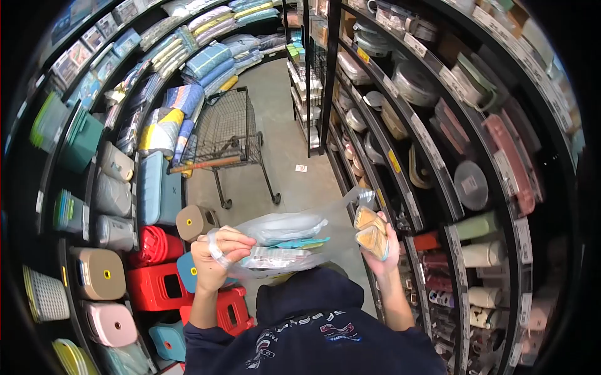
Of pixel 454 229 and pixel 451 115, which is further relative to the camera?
pixel 454 229

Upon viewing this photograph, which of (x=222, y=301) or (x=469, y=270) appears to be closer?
(x=469, y=270)

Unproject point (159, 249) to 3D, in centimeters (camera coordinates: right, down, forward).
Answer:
(-103.6, 41.1, 112.5)

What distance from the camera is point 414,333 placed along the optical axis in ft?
1.00

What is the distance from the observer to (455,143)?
40.5 cm

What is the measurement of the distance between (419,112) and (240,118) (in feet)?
4.89

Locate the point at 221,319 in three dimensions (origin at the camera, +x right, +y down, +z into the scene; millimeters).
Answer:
(-487, 799, 971)

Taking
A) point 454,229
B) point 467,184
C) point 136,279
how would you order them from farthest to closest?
1. point 136,279
2. point 454,229
3. point 467,184

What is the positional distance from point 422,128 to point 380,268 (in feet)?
1.37

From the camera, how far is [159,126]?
57.30 inches

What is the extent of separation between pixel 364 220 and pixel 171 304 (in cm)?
132.1

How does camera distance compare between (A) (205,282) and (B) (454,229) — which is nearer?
(A) (205,282)

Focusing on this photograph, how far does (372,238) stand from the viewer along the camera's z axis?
335mm

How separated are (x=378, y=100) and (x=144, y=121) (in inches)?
78.73

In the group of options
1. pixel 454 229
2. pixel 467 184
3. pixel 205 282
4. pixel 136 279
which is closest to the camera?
pixel 205 282

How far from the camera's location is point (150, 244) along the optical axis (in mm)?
1077

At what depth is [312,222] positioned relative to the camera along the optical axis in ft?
2.10

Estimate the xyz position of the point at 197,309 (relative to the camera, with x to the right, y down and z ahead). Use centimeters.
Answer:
(-18.5, 21.2, 27.3)

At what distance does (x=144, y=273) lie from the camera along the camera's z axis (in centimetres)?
88.2

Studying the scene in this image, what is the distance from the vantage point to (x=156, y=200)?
4.019ft

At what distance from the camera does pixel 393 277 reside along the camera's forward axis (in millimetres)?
375

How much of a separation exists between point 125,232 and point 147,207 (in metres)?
0.36

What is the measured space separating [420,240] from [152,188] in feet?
5.95
